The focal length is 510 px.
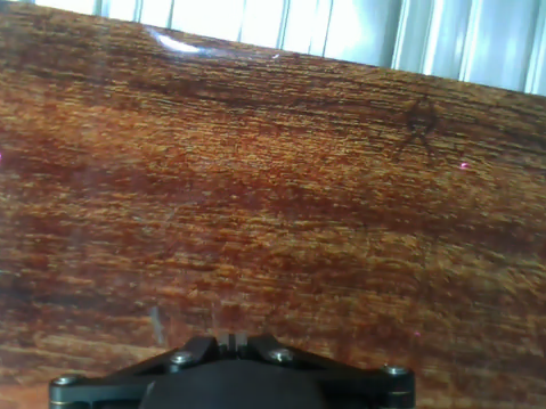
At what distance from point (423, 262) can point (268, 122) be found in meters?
0.118

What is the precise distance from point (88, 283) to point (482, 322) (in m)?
0.223

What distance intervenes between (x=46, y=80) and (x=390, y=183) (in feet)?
0.645

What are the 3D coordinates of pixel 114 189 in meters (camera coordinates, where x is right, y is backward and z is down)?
(-0.087, -0.278, -0.008)

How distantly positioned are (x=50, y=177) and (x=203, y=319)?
0.115 m

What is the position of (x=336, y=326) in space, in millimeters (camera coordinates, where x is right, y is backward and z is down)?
(36, -294, 69)

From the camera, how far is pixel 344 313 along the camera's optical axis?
29.4 centimetres

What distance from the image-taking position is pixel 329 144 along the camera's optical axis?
288mm

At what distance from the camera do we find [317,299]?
0.292m

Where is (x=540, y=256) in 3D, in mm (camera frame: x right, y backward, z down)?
(151, -303, 30)

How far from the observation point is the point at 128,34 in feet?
0.897

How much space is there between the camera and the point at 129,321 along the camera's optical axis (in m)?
0.283

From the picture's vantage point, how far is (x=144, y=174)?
27.9 centimetres

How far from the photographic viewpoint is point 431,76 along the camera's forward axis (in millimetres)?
292

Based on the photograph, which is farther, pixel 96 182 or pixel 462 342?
pixel 462 342

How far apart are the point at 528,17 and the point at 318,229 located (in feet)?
0.545

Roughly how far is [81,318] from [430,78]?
0.770 ft

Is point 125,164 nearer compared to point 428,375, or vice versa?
point 125,164

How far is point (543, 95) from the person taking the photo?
0.981 ft

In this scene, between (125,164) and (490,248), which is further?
(490,248)

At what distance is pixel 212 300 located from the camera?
287 millimetres
